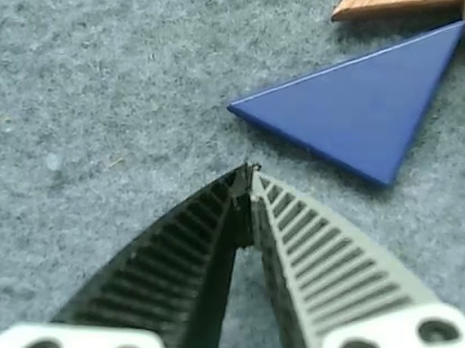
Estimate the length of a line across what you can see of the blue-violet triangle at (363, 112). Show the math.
Physical span ≈ 3.3 cm
Edges: (345, 62), (388, 183)
Span in the image = √((388 − 345)² + (183 − 62)²) = 128 px
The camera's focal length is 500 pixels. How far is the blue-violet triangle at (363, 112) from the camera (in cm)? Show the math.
Distance from the camera = focal length × physical span ÷ span in the image = 500 × 3.3 ÷ 128 = 12.9 cm
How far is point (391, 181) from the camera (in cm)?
12.7
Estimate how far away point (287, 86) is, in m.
0.133
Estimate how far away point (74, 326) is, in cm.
7.7
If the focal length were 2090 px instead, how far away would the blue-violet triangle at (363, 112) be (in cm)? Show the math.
Distance from the camera = focal length × physical span ÷ span in the image = 2090 × 3.3 ÷ 128 = 53.9 cm
